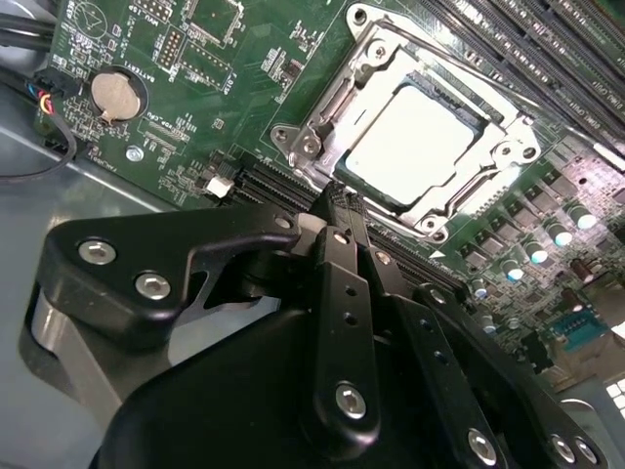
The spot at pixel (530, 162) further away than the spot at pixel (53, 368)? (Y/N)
Y

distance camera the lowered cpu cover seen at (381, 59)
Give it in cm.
14.5

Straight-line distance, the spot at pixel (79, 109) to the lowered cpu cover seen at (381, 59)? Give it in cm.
13.1

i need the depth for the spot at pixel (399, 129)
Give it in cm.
15.8

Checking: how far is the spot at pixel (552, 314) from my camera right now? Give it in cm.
22.6

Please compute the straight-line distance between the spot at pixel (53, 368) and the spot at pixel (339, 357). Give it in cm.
5.7

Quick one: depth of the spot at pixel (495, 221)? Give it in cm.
19.0

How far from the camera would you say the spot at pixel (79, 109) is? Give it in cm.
16.9

